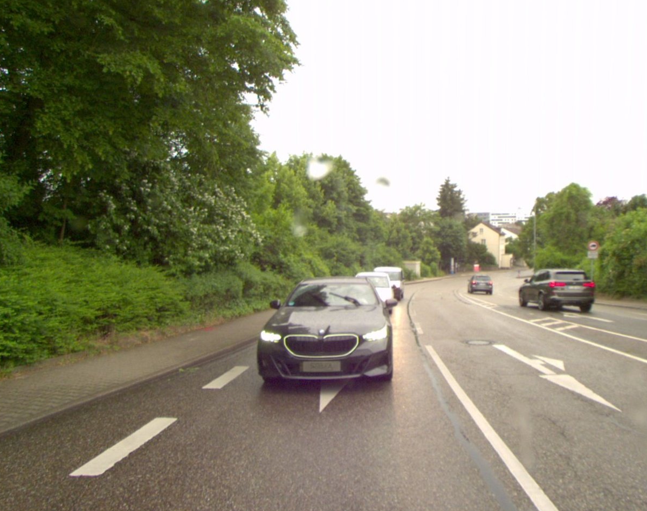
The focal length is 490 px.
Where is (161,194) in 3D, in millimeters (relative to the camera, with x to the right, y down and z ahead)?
(-4385, -1652, 14197)

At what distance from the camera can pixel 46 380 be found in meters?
7.65

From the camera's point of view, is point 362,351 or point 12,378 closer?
point 362,351

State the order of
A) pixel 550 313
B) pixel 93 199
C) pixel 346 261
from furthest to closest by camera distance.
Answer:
1. pixel 346 261
2. pixel 550 313
3. pixel 93 199

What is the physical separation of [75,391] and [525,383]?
21.1 feet

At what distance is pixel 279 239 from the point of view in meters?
24.8

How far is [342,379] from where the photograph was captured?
253 inches

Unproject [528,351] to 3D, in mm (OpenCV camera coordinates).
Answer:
(4276, 1998, 9719)

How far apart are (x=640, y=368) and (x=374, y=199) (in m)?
57.6

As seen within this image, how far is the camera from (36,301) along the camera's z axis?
802 centimetres

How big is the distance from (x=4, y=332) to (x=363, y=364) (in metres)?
5.01

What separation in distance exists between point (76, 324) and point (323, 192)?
39.6 m

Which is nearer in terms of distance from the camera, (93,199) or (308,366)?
(308,366)

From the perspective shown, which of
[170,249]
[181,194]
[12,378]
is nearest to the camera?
[12,378]

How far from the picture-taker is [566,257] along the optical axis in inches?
1705

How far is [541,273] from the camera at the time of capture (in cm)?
4725

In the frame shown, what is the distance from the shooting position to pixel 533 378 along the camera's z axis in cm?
727

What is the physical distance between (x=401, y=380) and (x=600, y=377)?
311cm

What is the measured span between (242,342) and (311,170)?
41140mm

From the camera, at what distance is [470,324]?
49.0 ft

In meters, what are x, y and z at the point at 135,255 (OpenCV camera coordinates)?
(-4.72, 0.04, 13.07)

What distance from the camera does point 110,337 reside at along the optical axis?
384 inches

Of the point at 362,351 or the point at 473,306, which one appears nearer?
the point at 362,351
